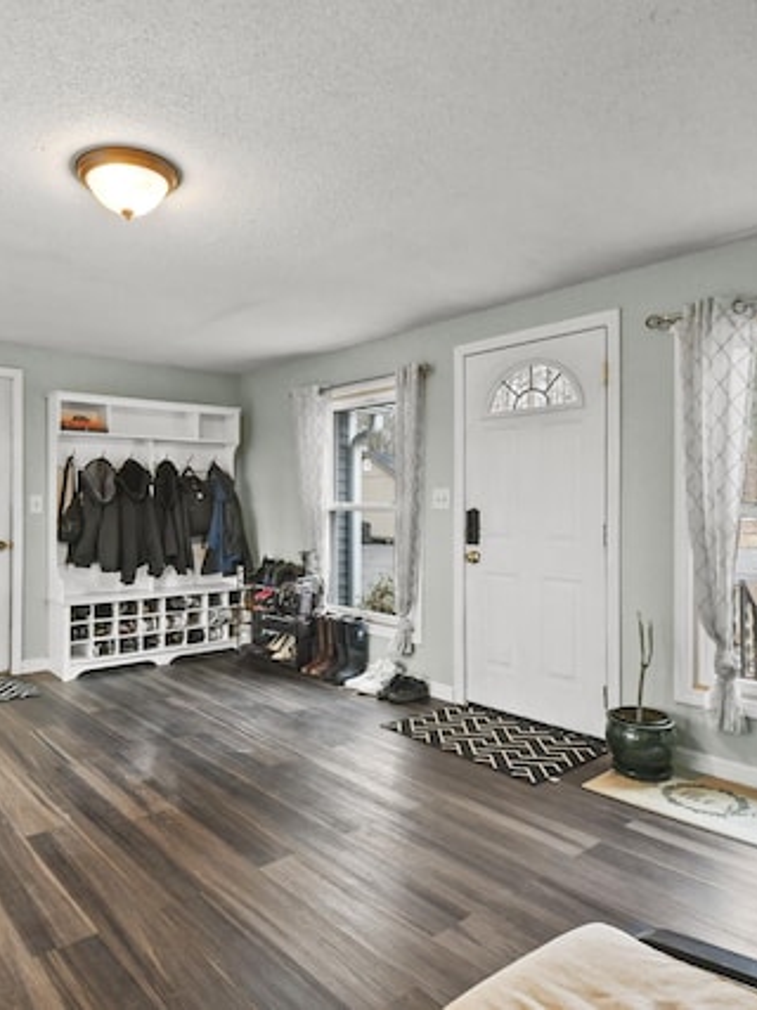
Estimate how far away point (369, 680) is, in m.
4.551
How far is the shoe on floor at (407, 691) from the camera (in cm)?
431.2
